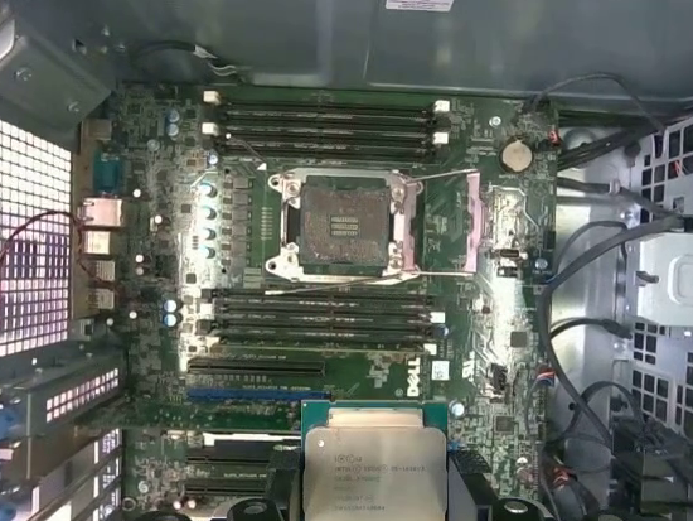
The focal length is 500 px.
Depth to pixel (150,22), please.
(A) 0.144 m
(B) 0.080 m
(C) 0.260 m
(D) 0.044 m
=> (C)
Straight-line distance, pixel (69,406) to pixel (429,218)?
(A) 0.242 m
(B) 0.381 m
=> (A)
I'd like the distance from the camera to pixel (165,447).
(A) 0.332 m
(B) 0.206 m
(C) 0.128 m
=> (A)
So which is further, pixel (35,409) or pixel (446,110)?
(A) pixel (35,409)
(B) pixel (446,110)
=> (B)
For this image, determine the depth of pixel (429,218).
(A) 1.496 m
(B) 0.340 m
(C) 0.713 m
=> (B)
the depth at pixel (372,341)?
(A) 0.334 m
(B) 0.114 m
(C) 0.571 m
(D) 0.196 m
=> (A)
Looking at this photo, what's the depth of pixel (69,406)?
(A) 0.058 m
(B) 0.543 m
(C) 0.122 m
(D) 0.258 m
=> (D)
